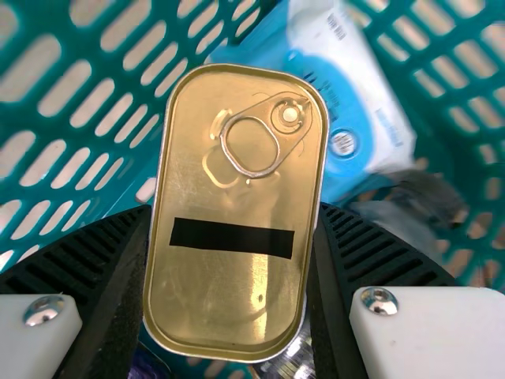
How wide do my fingers need to spread to hold the gold tin located at [225, 293]? (in cm)
About 6.0 cm.
Camera distance of the gold tin located at [225, 293]? (in cm)
The depth is 11.1 cm.
Can you estimate how long the gold tin located at [225, 293] is? (in cm)
Around 10.7 cm long.
